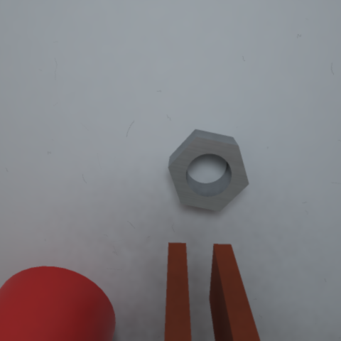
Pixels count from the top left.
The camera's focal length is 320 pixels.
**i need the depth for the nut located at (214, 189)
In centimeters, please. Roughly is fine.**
~18 centimeters

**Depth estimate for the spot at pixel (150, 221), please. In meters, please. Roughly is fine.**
~0.20 meters

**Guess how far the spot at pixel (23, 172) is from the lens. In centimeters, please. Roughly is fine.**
~19 centimeters

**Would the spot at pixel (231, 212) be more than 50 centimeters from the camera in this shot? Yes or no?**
no

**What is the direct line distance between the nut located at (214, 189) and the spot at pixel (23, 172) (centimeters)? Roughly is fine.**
~12 centimeters

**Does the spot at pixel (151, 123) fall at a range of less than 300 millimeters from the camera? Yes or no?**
yes

